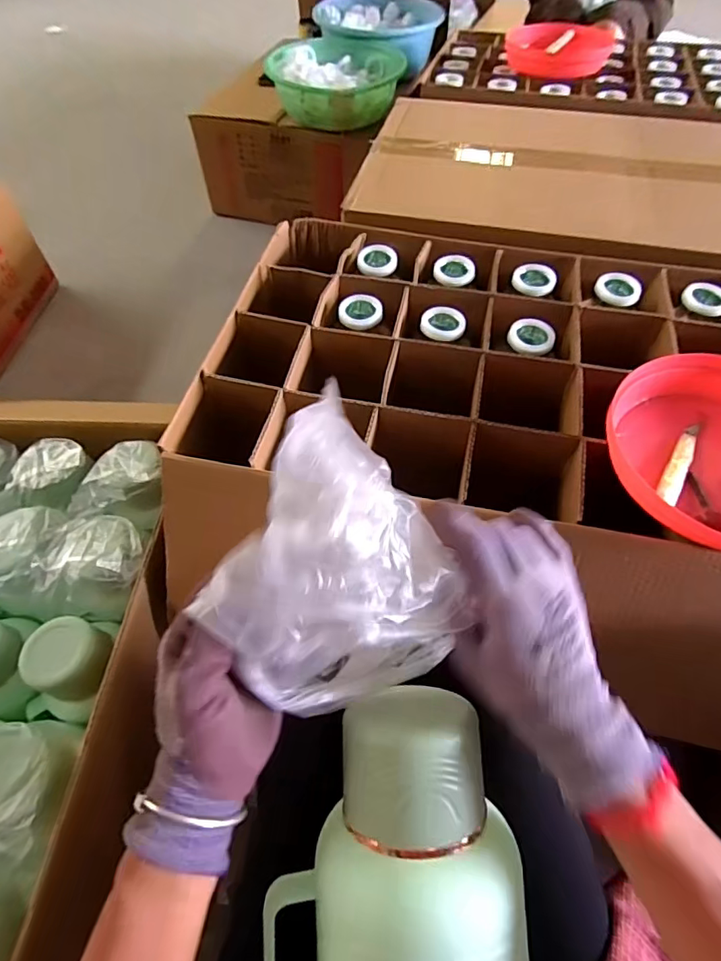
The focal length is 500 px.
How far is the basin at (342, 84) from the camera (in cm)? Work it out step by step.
Endpoints: (263, 61), (401, 79)
Physical span ≈ 36.5 cm
Apparent span = √((401 − 263)² + (79 − 61)²) = 139 px
Depth = focal length × physical span ÷ apparent span = 500 × 36.5 ÷ 139 = 131.3 cm
